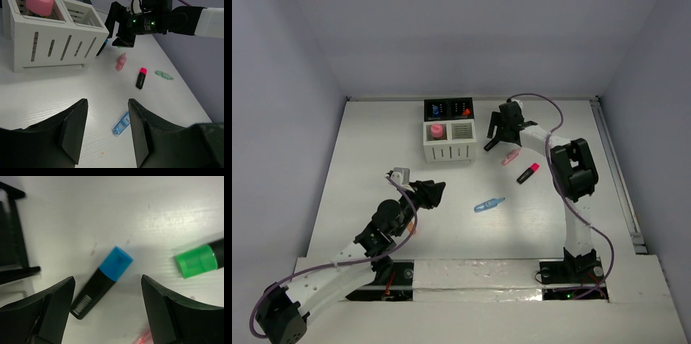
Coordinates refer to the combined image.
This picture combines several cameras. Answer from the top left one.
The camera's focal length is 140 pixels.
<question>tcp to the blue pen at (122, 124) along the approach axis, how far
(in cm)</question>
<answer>6.2 centimeters</answer>
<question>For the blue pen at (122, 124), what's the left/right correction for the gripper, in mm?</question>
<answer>right by 29 millimeters</answer>
